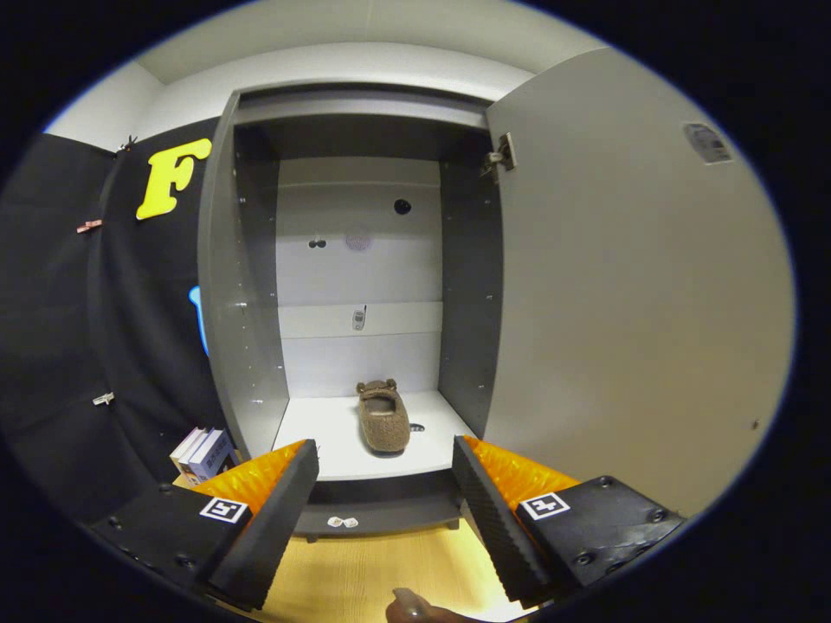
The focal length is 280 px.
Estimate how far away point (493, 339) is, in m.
0.373
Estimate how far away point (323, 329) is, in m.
0.567
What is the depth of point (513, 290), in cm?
32.1
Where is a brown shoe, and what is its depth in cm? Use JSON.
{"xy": [383, 417], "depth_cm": 40.3}
